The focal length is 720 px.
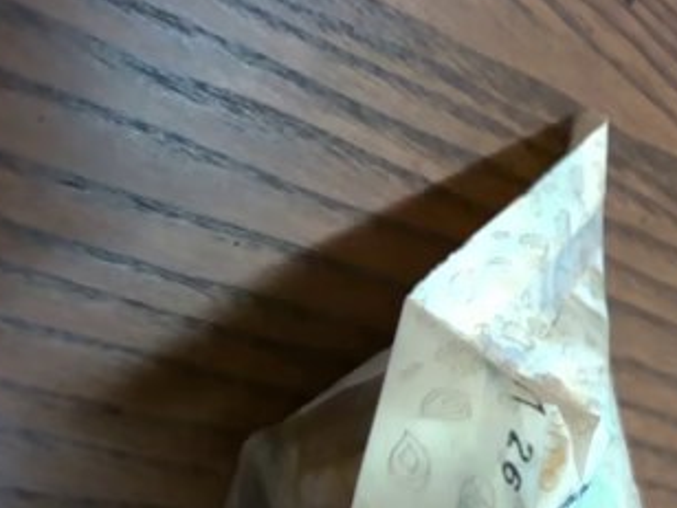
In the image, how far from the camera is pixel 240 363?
125 mm

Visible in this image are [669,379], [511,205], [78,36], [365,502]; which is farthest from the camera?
[669,379]

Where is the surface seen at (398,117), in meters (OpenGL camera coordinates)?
(0.011, 0.024, -0.129)

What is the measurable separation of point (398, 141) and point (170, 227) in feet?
0.141

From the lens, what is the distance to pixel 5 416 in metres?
0.112

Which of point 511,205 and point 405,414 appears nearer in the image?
point 405,414

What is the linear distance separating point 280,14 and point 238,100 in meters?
0.015

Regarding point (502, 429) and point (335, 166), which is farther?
point (335, 166)

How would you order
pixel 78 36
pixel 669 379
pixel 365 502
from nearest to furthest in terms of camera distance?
pixel 365 502
pixel 78 36
pixel 669 379

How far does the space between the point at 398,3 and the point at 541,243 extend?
1.98 inches

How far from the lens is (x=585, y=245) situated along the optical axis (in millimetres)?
142

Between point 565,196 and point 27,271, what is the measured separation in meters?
0.096

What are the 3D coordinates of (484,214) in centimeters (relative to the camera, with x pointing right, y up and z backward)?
(2.9, 0.8, -14.1)

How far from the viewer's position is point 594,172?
0.472 ft

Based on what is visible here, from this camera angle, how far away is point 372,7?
0.407ft

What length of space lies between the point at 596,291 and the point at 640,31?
56 mm

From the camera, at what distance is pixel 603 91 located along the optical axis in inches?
5.79

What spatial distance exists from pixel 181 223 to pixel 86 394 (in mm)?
31

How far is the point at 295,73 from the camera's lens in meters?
0.121

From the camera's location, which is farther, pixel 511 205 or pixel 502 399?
pixel 511 205

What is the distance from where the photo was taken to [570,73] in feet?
0.469

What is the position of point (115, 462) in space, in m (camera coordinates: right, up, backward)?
(-0.036, -0.035, -0.120)

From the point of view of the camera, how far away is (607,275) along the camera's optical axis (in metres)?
0.157
